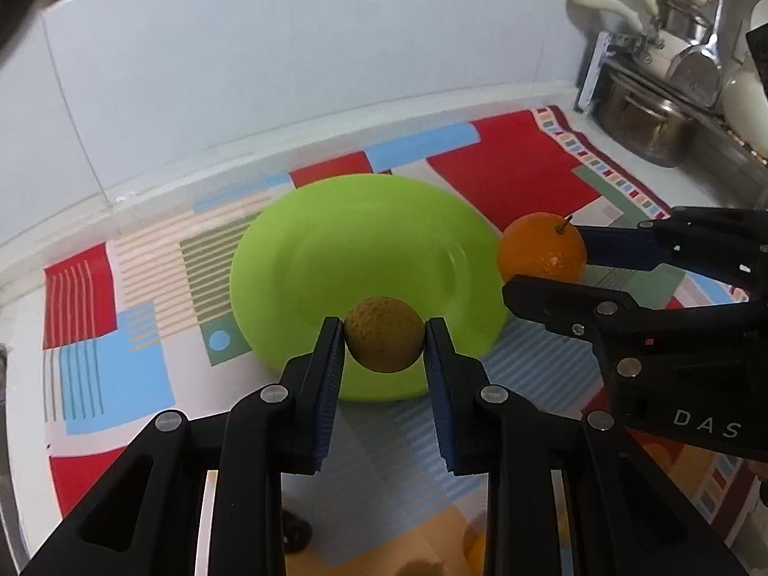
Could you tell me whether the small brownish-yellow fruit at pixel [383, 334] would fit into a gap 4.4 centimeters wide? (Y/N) Y
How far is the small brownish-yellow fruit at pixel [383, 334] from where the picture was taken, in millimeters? 104 millimeters
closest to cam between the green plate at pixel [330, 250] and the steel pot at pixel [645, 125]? the green plate
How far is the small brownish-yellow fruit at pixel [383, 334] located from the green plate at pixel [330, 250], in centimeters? 19.8 centimeters
